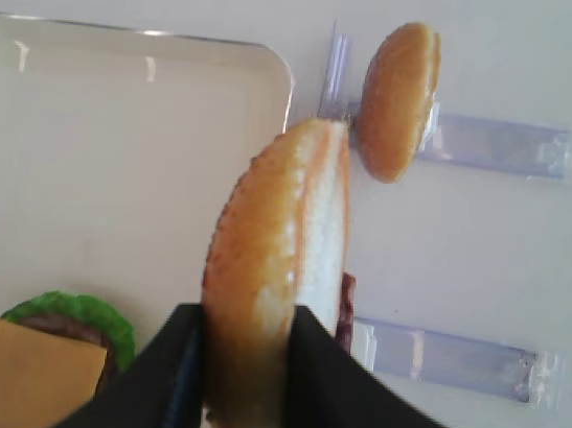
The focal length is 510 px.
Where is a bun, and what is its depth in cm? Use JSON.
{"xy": [402, 77], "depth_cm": 26.3}
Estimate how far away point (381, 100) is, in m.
0.272
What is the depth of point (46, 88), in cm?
38.6
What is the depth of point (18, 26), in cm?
38.4
